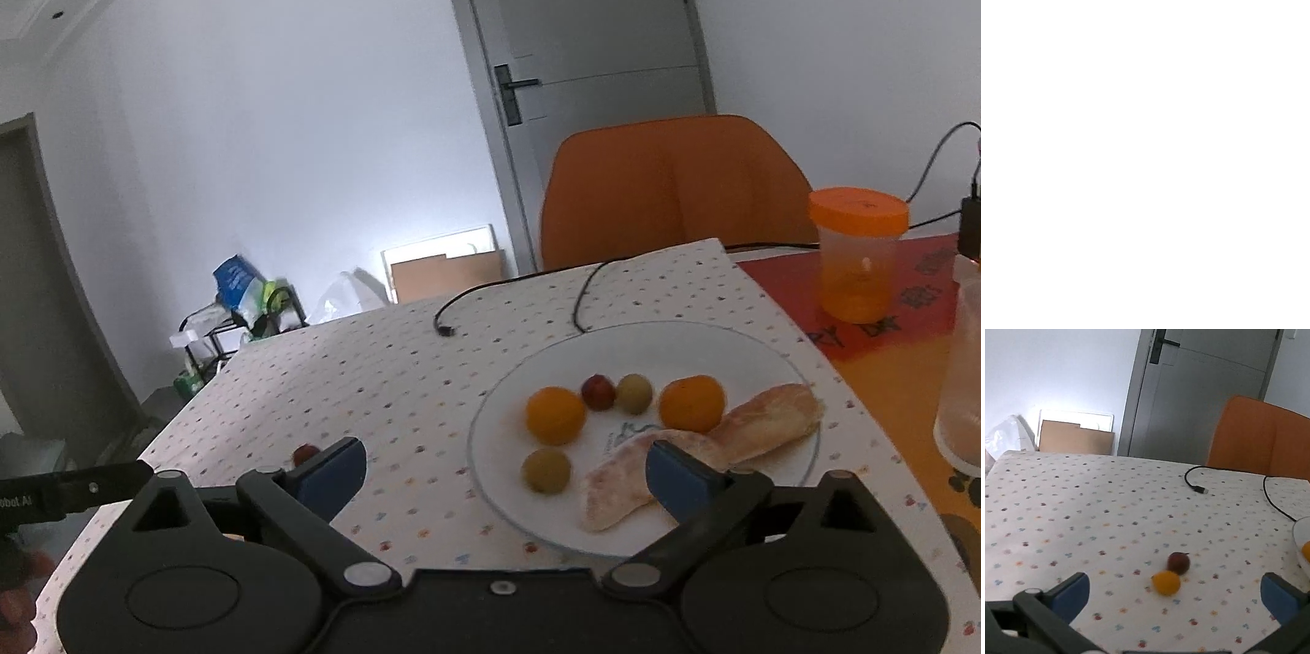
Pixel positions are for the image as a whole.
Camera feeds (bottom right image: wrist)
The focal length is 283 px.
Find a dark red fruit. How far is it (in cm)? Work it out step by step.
Location: (1179, 563)
Endpoints: (1166, 561), (1190, 565)
Span in the image = √((1190 − 1166)² + (565 − 561)²) = 24 px
True span ≈ 2.5 cm
Depth = focal length × true span ÷ span in the image = 283 × 2.5 ÷ 24 = 29.5 cm
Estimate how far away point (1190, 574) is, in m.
0.310
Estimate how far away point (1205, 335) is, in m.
1.478
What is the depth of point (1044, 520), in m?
0.328
